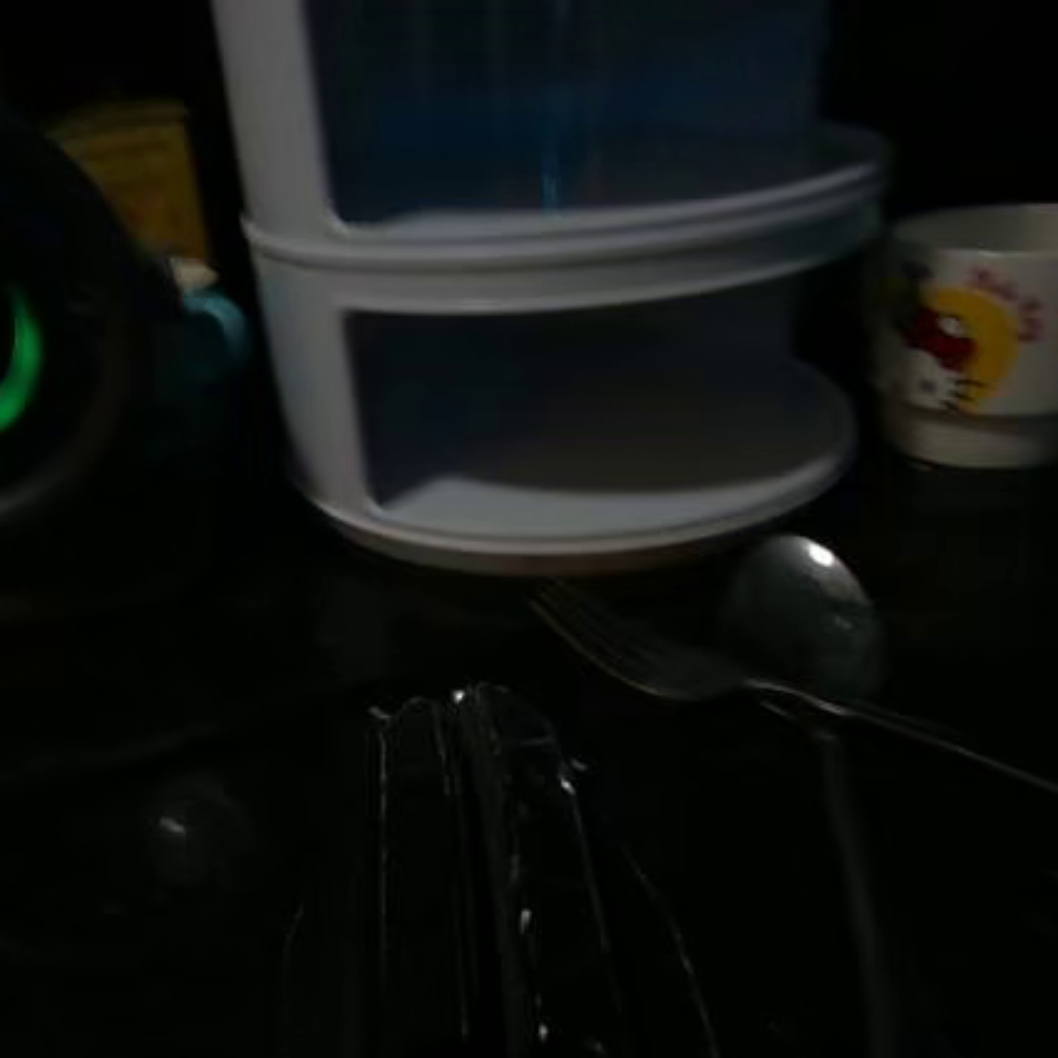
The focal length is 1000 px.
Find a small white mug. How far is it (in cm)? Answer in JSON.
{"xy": [1004, 304], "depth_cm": 33.7}
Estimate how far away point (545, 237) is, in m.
0.29
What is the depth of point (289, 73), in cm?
30.2
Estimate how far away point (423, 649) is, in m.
0.33
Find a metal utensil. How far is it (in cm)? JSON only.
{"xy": [793, 582], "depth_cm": 29.8}
